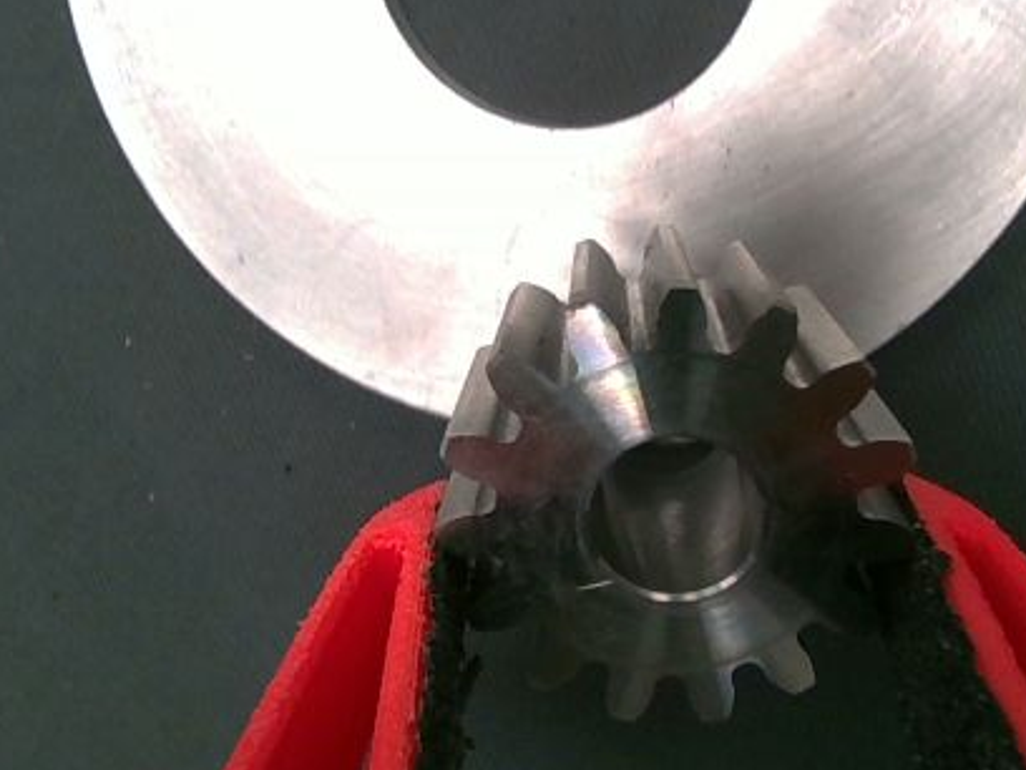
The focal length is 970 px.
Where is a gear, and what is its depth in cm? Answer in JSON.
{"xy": [612, 514], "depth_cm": 9.0}
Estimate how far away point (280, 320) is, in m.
0.138
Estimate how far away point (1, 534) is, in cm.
15.6
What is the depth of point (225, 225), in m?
0.135
